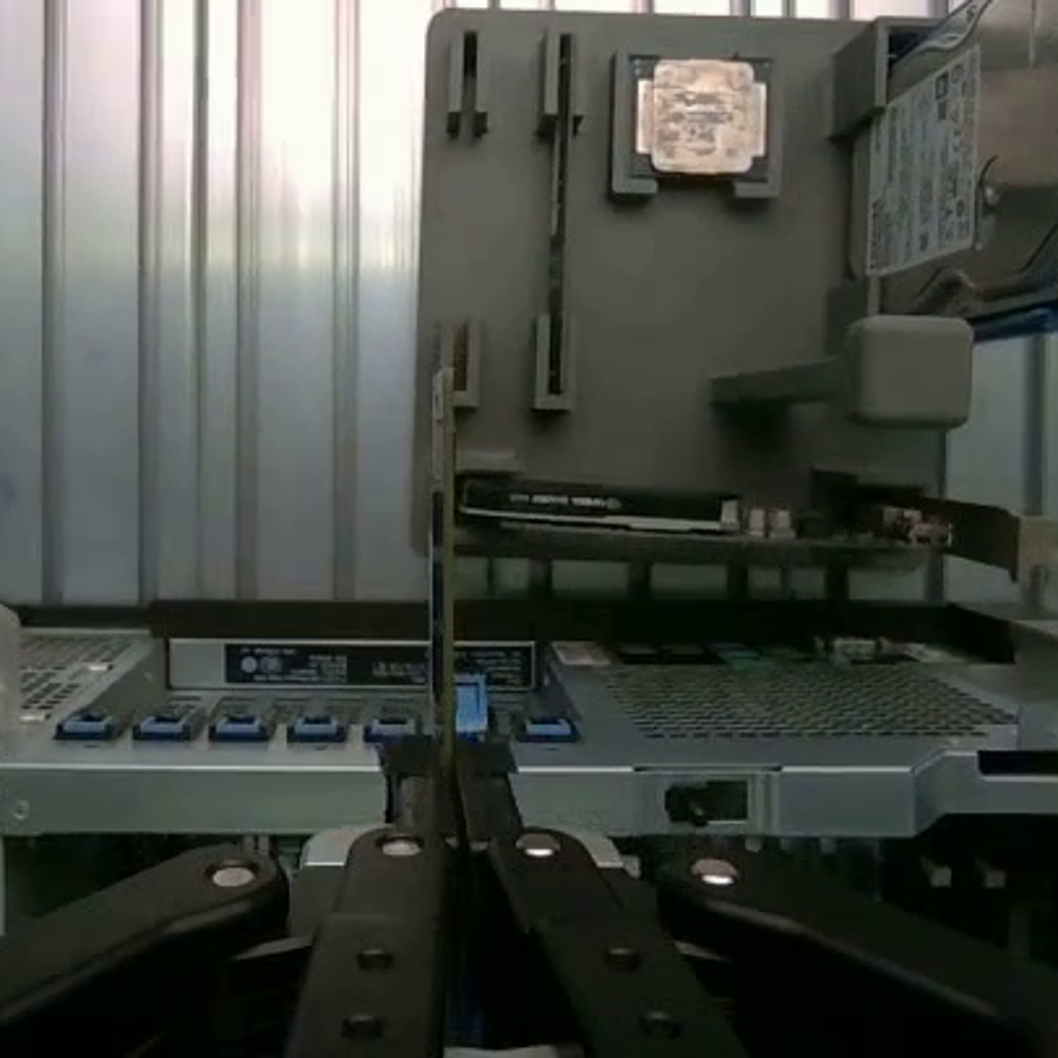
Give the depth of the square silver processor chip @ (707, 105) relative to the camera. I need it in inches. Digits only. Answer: 15.4
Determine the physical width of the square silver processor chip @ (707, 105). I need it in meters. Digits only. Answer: 0.046
